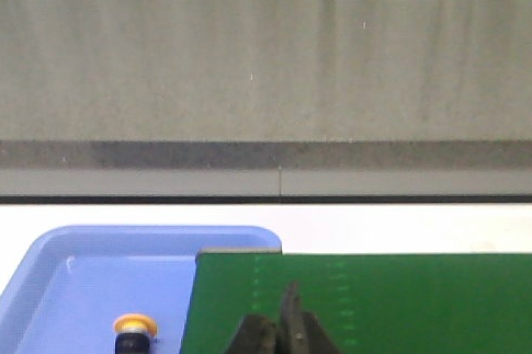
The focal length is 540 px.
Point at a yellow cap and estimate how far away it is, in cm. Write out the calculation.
Position in the image: (131, 320)
Endpoints: (115, 321), (157, 326)
Size in the image = √((157 − 115)² + (326 − 321)²) = 42 px
Actual size ≈ 3.7 cm
Distance = focal length × actual size ÷ size in the image = 540 × 3.7 ÷ 42 = 47.6 cm
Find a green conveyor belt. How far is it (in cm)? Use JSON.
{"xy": [423, 322], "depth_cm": 42.8}
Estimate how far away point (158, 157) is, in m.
0.63
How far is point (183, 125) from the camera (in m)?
0.64
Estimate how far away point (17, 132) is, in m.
0.63
